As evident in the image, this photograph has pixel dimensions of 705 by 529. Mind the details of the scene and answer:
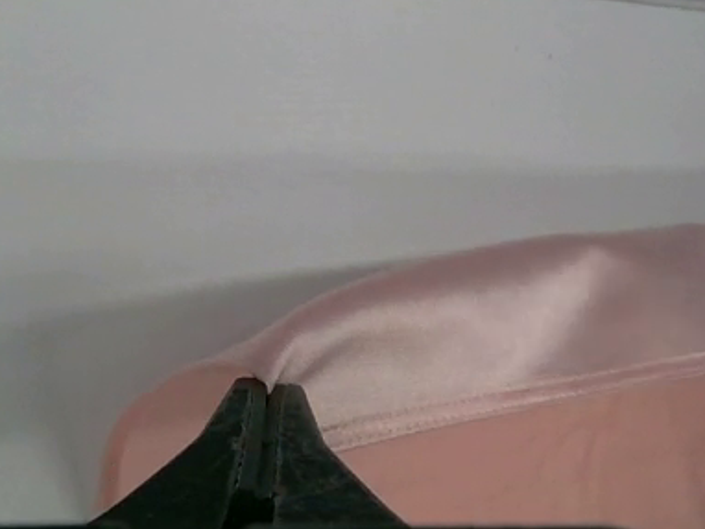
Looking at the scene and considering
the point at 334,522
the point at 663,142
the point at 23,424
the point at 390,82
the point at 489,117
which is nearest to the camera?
the point at 334,522

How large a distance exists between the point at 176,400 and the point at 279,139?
0.124 metres

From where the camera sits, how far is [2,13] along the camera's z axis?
0.897 ft

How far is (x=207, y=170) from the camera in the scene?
0.305 metres

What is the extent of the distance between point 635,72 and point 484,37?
11.0cm

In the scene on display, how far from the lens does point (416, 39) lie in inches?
14.41

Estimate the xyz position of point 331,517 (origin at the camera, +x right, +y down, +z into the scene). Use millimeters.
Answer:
(-2, 28, 77)

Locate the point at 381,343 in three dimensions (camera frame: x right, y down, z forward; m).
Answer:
(0.009, 0.027, 0.245)

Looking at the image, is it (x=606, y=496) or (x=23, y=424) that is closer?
(x=23, y=424)

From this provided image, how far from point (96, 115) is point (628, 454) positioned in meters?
0.294

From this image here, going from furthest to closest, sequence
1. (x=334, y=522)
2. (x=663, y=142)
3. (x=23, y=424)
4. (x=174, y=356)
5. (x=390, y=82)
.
(x=663, y=142) → (x=390, y=82) → (x=174, y=356) → (x=23, y=424) → (x=334, y=522)

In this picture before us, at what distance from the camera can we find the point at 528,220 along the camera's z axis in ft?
1.268

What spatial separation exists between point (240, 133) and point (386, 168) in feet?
0.240

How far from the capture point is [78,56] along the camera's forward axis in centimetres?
28.5

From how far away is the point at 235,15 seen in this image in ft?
1.052

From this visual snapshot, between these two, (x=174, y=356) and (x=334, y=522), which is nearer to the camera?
(x=334, y=522)

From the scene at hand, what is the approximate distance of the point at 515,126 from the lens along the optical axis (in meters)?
0.390

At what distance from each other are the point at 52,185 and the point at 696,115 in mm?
379

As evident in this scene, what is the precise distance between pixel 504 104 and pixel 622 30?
105 mm

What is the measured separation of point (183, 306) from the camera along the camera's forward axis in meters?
0.292

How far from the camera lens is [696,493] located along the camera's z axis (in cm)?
39.2

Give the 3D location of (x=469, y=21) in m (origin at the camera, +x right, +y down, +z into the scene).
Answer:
(0.059, -0.124, 0.384)

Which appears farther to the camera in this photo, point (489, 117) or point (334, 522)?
point (489, 117)
